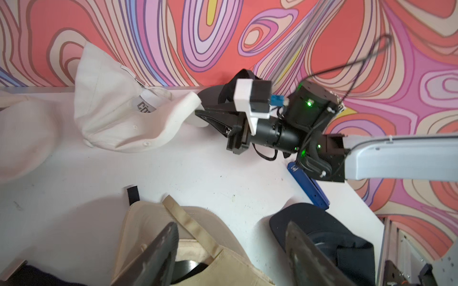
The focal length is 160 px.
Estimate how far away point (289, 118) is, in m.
0.28
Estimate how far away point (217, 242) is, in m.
0.25
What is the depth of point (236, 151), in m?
0.30
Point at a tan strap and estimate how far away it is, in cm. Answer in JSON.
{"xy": [191, 225], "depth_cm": 26.2}
